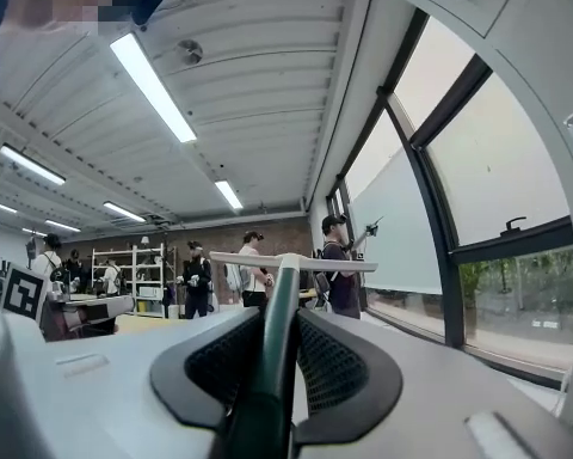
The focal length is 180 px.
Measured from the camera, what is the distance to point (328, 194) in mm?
3561

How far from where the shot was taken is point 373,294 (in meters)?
2.21

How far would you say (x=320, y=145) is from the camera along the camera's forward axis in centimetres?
229.7

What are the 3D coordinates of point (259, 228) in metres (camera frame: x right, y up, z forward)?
(-0.670, 0.015, 4.485)

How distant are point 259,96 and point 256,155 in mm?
1026

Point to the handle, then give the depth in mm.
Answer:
[276,337], 91 mm

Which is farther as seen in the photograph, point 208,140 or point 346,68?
point 208,140

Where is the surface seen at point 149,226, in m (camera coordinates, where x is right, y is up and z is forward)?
(-3.625, 0.062, 4.142)

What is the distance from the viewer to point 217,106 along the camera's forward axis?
1648 mm

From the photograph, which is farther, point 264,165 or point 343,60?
point 264,165

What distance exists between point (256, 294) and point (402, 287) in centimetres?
154.4

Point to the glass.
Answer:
[498, 188]

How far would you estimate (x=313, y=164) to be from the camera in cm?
286.9

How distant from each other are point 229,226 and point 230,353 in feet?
15.28

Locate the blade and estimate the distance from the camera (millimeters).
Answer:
(295, 265), 150 millimeters

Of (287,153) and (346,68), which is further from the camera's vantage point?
(287,153)

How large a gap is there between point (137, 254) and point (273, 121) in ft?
15.56

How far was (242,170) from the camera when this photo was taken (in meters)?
2.90

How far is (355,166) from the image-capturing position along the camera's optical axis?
2.38 meters

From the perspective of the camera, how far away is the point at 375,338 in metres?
0.06
